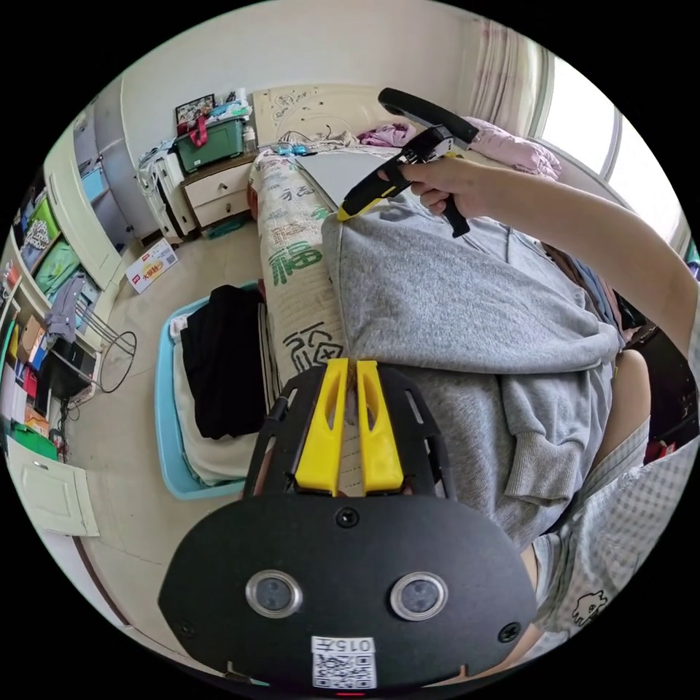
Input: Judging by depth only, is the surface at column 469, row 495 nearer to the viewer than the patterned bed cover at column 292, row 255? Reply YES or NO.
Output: YES
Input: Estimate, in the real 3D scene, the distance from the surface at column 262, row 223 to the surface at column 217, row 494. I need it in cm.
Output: 63.4 centimetres
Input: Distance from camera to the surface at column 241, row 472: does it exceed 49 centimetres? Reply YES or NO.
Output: NO
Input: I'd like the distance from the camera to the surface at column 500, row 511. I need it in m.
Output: 0.126 metres
